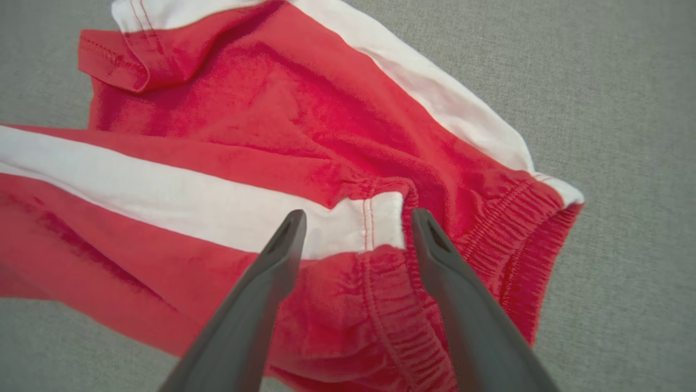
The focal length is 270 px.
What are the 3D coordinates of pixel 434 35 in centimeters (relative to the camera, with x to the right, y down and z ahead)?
(5.7, -10.6, 17.6)

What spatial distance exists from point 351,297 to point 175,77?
162 mm

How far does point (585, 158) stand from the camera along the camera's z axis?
0.153 m

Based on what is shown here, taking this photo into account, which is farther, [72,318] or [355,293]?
[72,318]

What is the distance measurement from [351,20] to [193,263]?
160 mm

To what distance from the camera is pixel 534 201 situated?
117mm

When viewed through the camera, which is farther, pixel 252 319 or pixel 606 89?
pixel 606 89

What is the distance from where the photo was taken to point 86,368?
0.151 meters

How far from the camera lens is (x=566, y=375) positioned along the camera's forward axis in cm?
13.0

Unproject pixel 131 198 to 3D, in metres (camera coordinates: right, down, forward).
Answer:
(-0.110, 0.002, 0.134)

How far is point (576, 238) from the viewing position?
0.469ft

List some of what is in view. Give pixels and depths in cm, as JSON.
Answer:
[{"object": "gathered waistband", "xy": [506, 218], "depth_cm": 11.9}]

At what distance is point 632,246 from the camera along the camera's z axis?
0.462 feet

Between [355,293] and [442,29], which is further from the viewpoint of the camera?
[442,29]

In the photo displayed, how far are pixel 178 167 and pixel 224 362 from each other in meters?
0.115

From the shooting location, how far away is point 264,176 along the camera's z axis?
13.7 centimetres

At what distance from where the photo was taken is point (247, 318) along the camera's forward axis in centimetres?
6.4

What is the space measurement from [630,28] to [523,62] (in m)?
0.093
